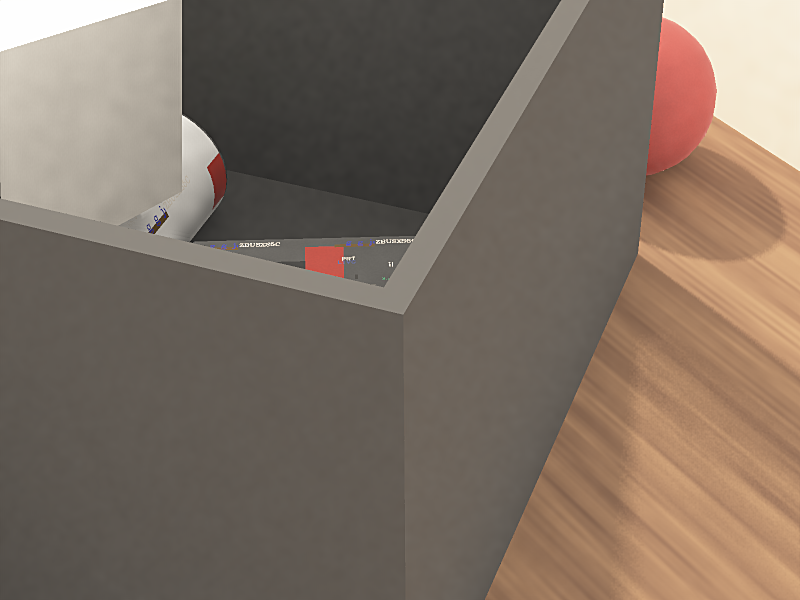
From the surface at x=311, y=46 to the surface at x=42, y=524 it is 25 centimeters.
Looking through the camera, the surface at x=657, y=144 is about 67 centimeters away.
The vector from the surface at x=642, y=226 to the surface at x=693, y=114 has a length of 5 centimeters.
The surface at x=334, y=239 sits 63 centimeters from the camera.
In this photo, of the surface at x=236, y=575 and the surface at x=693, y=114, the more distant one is the surface at x=693, y=114.
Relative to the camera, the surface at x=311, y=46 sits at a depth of 66 centimeters.
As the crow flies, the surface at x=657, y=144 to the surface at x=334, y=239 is 14 centimeters.
